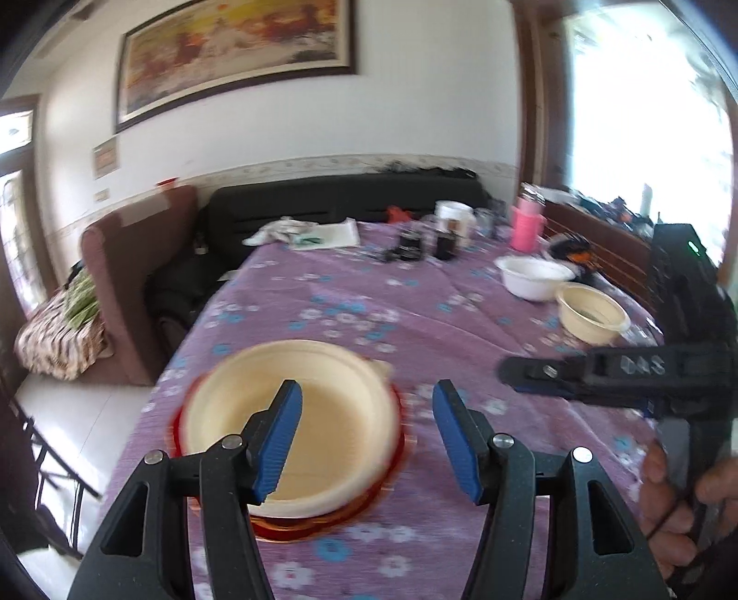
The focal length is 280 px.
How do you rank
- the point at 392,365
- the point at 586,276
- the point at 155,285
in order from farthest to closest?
1. the point at 155,285
2. the point at 586,276
3. the point at 392,365

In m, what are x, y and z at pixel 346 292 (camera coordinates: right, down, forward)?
(-0.036, -0.031, 0.483)

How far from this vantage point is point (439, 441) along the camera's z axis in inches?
9.30

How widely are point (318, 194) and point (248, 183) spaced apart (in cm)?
54.8

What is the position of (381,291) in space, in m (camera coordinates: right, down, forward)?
(0.024, -0.035, 0.490)

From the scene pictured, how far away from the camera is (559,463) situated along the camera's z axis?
6.5 cm

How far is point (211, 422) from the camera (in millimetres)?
176

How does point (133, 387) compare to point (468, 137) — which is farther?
point (468, 137)

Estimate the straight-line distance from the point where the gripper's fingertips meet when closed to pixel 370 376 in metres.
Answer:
0.079

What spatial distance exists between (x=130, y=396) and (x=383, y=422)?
1679 millimetres

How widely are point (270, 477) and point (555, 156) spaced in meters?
1.964

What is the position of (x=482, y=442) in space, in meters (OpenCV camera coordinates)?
(0.036, 0.041, 0.076)

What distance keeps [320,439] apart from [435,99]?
207.4 centimetres

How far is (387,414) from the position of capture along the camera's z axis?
184 mm

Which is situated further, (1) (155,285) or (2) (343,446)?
(1) (155,285)

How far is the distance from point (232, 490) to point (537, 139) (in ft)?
6.869

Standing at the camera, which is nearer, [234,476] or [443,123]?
[234,476]

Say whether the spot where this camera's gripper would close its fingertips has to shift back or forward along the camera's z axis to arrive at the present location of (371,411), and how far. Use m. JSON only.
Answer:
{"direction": "forward", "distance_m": 0.061}

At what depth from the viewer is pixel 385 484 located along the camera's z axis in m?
0.167

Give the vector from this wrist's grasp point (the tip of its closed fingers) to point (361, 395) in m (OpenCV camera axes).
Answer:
(-0.004, 0.028, 0.074)

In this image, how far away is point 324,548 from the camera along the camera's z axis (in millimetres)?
145

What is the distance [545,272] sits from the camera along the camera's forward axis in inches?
19.15

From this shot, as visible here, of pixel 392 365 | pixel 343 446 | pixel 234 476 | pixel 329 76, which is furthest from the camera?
pixel 329 76

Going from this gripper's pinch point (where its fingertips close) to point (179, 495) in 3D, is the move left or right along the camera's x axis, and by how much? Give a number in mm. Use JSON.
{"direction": "left", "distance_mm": 58}

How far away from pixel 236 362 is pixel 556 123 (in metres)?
1.971

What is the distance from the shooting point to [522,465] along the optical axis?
0.063 meters

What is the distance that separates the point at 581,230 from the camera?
106.9cm
